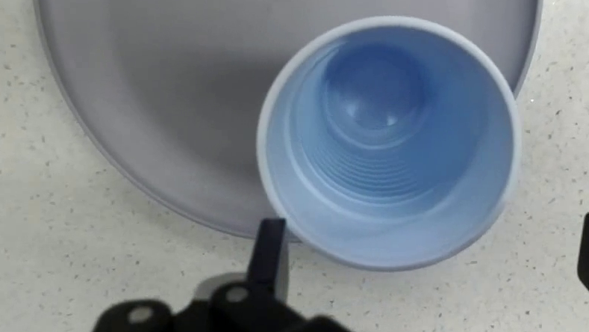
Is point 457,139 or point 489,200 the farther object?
point 457,139

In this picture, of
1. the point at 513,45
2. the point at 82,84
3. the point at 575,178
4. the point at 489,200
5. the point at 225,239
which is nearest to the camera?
the point at 489,200

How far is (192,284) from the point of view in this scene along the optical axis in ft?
1.164

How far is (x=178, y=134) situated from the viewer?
326 mm

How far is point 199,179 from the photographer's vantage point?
1.079 feet

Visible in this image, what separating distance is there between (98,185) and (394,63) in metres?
0.196

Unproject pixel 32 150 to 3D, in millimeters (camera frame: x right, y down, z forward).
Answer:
(-161, -9, 348)

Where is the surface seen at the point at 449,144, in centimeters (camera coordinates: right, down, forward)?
(7.1, -1.0, 24.5)

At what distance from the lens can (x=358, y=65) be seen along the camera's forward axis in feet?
0.942

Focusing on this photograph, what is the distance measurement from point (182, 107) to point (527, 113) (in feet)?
0.641

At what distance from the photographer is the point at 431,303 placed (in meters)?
0.332

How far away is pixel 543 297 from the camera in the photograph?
32.0 centimetres

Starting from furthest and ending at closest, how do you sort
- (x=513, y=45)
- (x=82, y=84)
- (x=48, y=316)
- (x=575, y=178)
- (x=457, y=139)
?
(x=48, y=316), (x=82, y=84), (x=575, y=178), (x=513, y=45), (x=457, y=139)

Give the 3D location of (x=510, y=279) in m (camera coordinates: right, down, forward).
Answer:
(0.130, 0.068, 0.320)

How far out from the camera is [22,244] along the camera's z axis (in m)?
0.366

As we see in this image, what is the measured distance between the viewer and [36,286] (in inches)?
14.70

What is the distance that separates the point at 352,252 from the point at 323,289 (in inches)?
5.53

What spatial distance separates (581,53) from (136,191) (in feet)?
0.882

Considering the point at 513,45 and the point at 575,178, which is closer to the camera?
the point at 513,45

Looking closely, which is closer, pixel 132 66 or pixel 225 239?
pixel 132 66

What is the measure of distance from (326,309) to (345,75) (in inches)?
5.91

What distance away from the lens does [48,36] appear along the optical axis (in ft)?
1.025

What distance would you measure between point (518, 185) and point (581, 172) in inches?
1.37
